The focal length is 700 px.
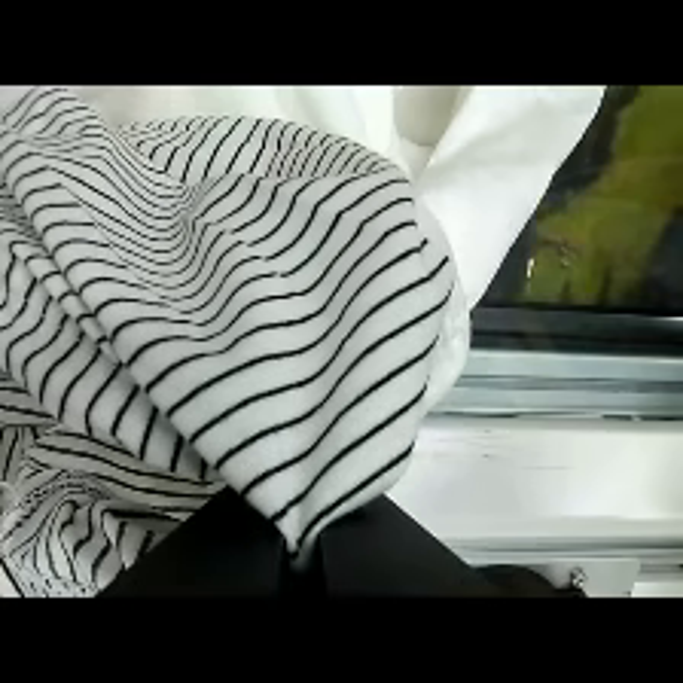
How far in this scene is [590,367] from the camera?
41.1cm

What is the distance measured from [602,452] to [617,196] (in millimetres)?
151

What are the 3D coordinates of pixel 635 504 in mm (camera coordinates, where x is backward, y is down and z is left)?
(-441, 81, -213)

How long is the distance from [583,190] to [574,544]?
21.3 cm

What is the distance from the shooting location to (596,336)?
1.337 feet

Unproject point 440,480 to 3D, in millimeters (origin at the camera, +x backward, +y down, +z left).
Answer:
(-415, 62, -86)

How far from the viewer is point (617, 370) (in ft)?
1.36

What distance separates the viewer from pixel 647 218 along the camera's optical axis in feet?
1.29

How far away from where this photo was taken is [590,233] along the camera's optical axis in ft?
1.28

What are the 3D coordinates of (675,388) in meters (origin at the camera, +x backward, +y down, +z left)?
(-0.423, 0.008, -0.228)

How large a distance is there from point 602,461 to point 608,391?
44 millimetres

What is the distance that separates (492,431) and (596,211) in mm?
135

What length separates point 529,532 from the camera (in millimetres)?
435

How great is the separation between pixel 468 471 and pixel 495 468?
0.056 feet

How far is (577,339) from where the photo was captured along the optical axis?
1.332ft

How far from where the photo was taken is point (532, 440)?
0.42m

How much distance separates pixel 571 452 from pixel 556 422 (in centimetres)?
2.3

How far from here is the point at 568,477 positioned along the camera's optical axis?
0.43 m
